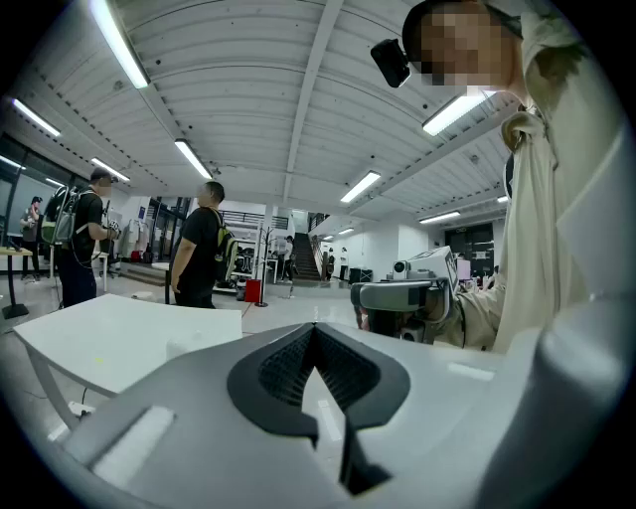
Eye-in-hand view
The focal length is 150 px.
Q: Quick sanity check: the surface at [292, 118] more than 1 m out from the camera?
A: Yes.
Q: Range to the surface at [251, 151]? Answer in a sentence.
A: Relative to the camera, the surface at [251, 151] sits at a depth of 2.32 m.
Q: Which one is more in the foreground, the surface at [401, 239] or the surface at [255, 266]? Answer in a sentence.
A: Looking at the surface at [401, 239] and the surface at [255, 266], the camera sits closer to the surface at [255, 266].
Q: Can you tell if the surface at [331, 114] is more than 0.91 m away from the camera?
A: Yes.
